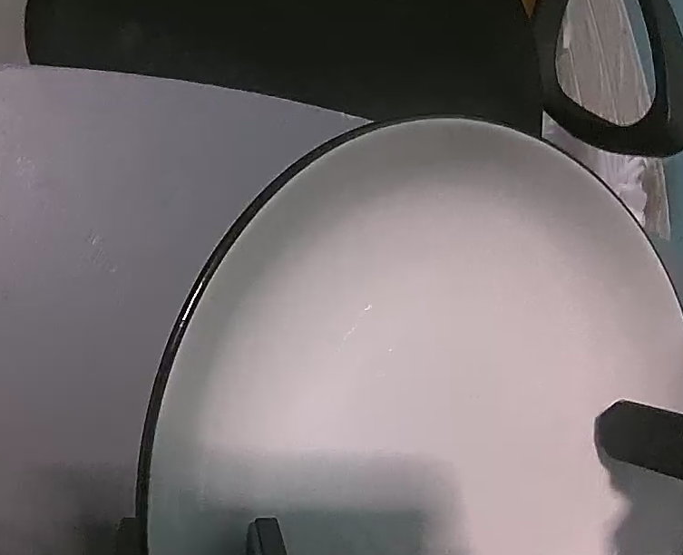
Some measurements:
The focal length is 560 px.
The depth at point (404,70) is 18 inches.
From the look of it, point (538,18) is 21 inches from the camera.
Relative to the camera, point (145,50) sits at a depth of 15 inches.
The distance from the camera to point (154,252) is 6 inches.
The distance between the lens and point (499,2) is 21 inches.
The depth of point (348,345) is 6 inches.
